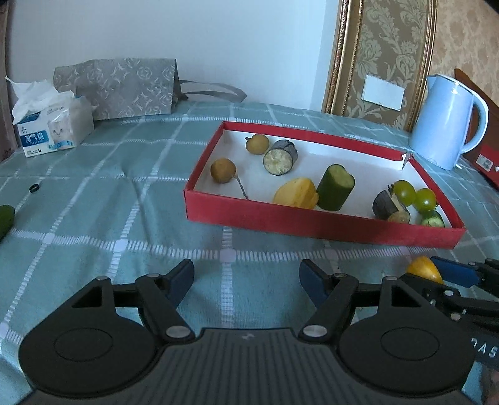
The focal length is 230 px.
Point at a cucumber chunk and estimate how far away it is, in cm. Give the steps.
Location: (335, 187)
Edge pixels: (320, 180), (348, 196)
Span in pixels = √((348 - 320)² + (196 - 180)²) = 32 px
Actual span ≈ 3.2 cm
Distance from the camera = focal length × actual span / span in pixels = 230 × 3.2 / 32 = 23.0 cm
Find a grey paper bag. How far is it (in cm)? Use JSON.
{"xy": [125, 87], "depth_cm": 37.4}
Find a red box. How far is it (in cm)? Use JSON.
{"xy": [312, 222], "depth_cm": 18.8}
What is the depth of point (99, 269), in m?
0.152
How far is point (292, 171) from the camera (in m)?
0.291
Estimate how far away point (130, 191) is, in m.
0.229
